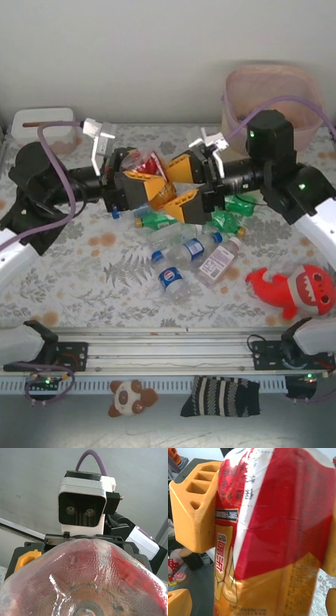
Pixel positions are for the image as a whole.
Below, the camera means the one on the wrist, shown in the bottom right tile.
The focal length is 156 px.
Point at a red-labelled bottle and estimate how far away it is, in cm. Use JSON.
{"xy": [269, 532], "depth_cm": 6.5}
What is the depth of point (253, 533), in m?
0.065
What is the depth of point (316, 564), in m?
0.076
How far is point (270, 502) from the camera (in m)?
0.063
